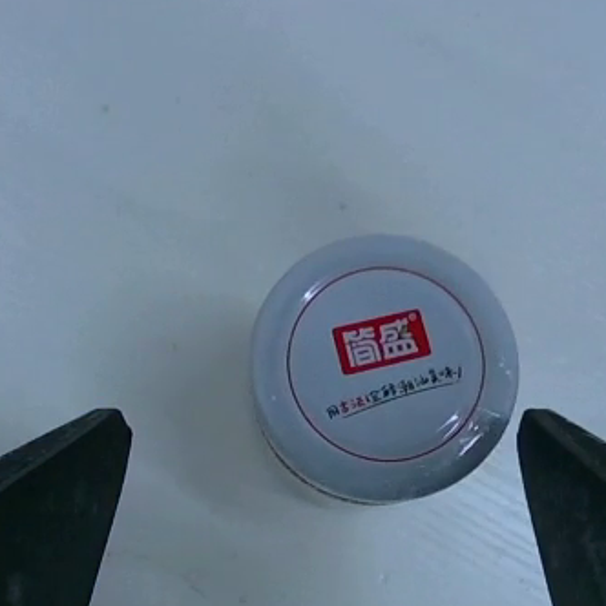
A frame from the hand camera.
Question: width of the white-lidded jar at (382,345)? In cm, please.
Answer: 6.0 cm.

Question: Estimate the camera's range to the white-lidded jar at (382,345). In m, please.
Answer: 0.160 m.

